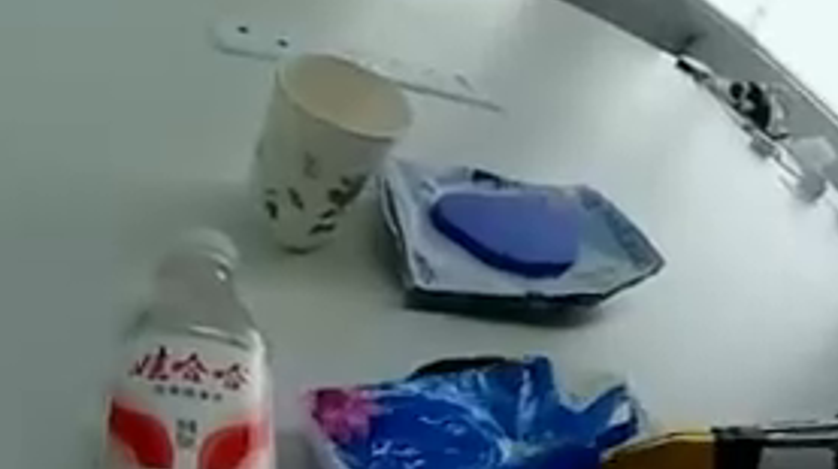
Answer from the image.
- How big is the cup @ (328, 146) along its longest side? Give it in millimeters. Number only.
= 94
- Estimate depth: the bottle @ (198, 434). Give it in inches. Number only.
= 6.3
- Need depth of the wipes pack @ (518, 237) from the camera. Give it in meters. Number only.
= 0.394
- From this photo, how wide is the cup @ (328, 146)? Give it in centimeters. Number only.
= 5.7
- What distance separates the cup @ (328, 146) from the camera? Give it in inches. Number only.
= 10.8
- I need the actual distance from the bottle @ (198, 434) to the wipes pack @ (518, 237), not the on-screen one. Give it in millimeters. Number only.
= 274
